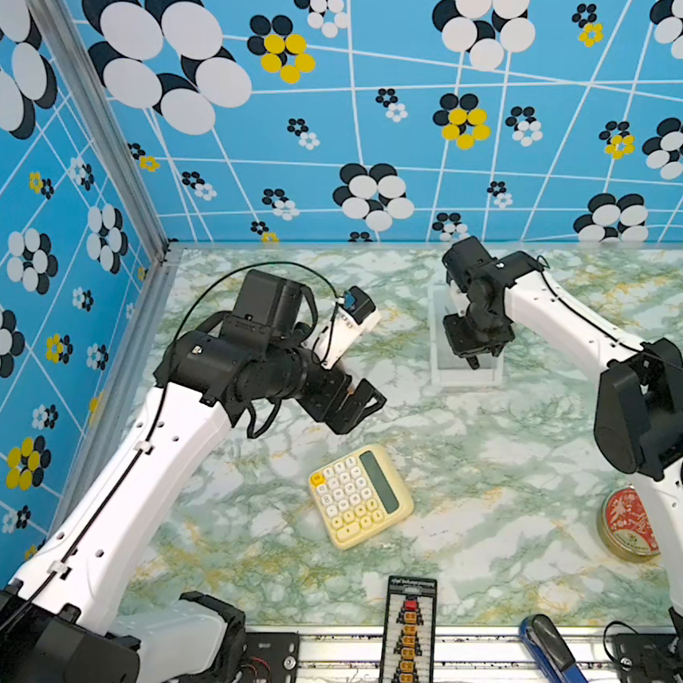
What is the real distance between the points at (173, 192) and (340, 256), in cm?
35.3
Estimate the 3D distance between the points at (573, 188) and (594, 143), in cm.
11.1
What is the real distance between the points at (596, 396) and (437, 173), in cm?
50.7
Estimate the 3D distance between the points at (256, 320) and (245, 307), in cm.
1.8
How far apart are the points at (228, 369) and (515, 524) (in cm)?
55.5
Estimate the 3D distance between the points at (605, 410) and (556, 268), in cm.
60.3
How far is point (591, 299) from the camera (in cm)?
113.4
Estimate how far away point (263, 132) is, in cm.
107.0
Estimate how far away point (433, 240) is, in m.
1.260
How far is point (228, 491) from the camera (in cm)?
90.5
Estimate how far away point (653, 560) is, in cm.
82.9
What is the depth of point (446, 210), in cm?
121.2
